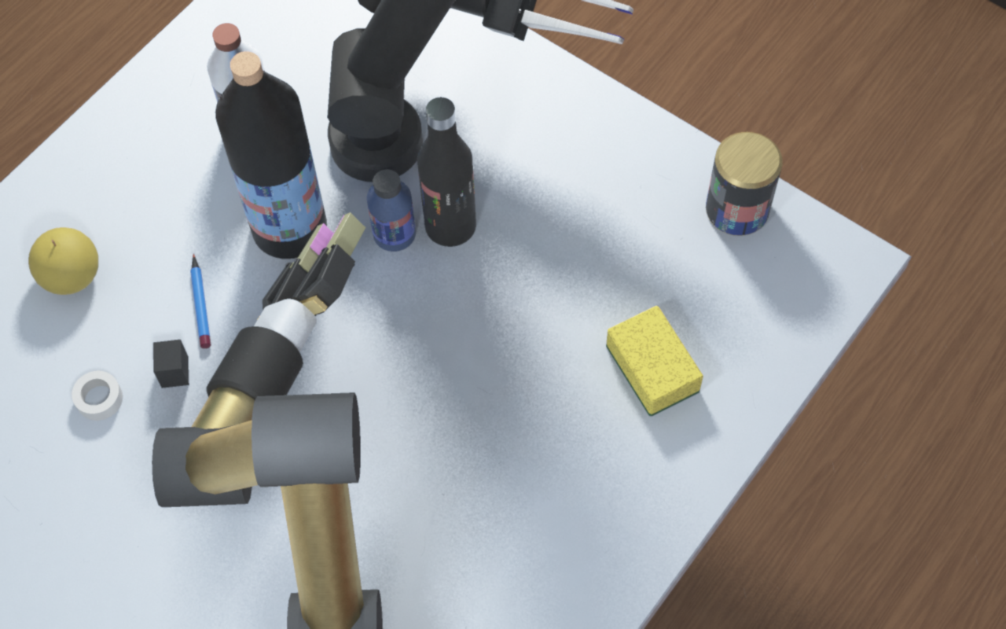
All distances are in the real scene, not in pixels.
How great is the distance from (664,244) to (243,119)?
51.2 centimetres

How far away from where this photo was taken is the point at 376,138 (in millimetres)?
1757

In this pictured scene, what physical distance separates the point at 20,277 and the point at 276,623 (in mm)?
517

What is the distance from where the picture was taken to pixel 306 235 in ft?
5.66

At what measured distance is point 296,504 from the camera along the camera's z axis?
122.1cm

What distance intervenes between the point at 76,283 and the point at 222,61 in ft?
0.97

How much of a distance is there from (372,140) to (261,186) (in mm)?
190

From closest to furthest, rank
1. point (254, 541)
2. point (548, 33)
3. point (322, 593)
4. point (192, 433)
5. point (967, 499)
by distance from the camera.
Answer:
point (322, 593) → point (192, 433) → point (254, 541) → point (967, 499) → point (548, 33)

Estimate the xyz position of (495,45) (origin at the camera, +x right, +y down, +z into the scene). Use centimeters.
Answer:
(-0.9, -33.2, 189.0)

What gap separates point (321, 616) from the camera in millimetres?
1301

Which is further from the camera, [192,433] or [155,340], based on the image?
[155,340]

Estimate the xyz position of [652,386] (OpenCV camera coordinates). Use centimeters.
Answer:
(16.0, 7.7, 162.9)

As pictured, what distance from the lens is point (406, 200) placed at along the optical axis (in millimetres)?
1691

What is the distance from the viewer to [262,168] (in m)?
1.58

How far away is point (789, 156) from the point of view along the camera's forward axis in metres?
2.58

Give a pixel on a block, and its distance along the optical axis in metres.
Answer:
[170,363], 1.648 metres

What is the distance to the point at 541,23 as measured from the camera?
5.381ft

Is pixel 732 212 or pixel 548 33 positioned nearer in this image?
pixel 732 212

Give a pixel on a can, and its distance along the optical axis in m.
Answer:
[743, 183], 1.664 m
